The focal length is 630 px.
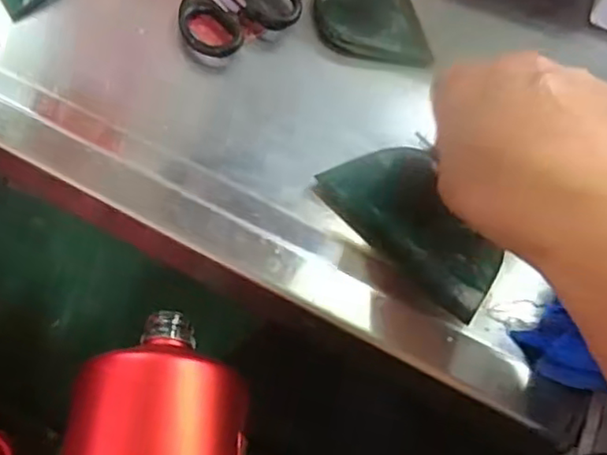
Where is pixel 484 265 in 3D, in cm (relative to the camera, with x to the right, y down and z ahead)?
(8.1, 1.9, 31.9)

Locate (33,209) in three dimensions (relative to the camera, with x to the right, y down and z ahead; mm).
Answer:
(-446, -29, 961)

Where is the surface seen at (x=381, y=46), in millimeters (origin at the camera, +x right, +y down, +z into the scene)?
(39, -101, 376)

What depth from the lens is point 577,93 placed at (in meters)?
0.271

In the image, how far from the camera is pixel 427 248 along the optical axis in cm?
32.1

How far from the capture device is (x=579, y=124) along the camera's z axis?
0.255 metres

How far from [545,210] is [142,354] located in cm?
17.5

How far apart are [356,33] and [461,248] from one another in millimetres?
139

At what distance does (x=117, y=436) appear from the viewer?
258 millimetres

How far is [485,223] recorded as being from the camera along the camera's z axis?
257 mm

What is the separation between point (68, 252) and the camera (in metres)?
0.972

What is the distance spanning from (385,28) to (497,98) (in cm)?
13.9

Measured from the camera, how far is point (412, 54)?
1.238 feet

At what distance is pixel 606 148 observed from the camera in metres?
0.245

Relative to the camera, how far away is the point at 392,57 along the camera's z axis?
14.84 inches
